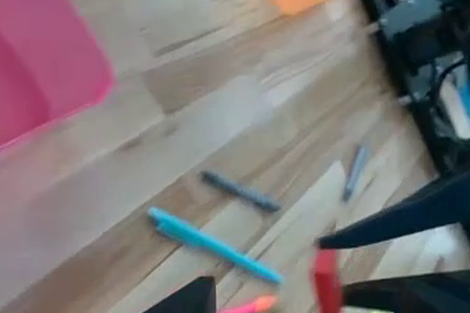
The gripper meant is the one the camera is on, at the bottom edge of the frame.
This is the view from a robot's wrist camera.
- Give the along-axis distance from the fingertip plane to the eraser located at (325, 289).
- 4.8 cm
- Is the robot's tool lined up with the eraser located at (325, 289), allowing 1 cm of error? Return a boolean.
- false
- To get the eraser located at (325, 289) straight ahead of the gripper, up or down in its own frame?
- down
